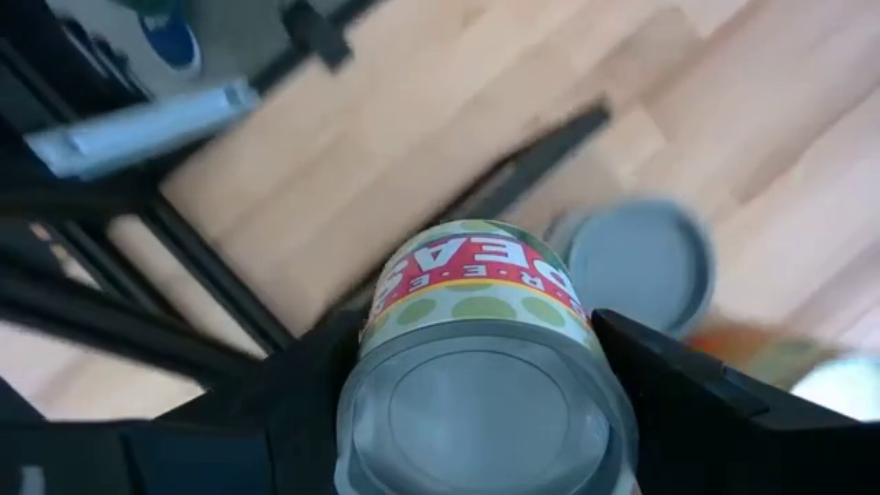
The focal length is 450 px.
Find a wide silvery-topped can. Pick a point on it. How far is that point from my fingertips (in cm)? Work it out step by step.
Where the fingertips would meet: at (479, 325), depth ≈ 10.9 cm
Wide silvery-topped can: at (487, 411), depth ≈ 8.9 cm
Ahead = object depth − fingertip depth = 8.9 − 10.9 = -2.0 cm
Right of the fingertips ≈ 0.0 cm
Down from the fingertips ≈ 1.4 cm
Straight-line distance = √(ahead² + right² + down²) = √((-2.0)² + 0.0² + 1.4²) = 2.4 cm
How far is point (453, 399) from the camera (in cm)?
8.8
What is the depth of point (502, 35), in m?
0.372
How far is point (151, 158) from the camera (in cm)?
32.8
